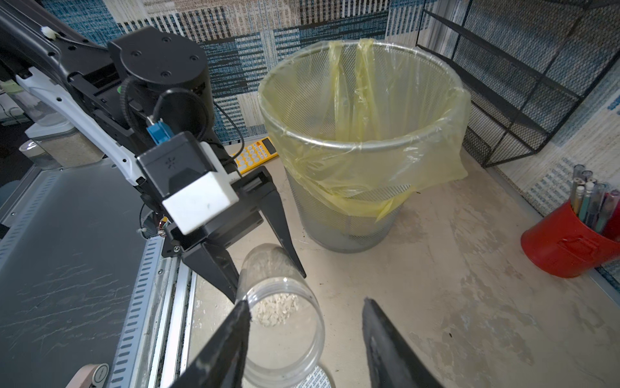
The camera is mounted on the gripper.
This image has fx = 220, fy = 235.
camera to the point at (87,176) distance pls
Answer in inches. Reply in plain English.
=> The point at (87,176) has a depth from the camera of 26.1 in.
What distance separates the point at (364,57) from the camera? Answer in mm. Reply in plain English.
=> Measured from the camera, the point at (364,57) is 375 mm away.
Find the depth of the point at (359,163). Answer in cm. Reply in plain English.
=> The point at (359,163) lies at roughly 22.7 cm from the camera.
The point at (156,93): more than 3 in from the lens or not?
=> Yes
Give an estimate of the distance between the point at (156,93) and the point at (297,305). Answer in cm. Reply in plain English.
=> The estimated distance from the point at (297,305) to the point at (156,93) is 17.1 cm.
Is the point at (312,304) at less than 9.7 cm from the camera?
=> No
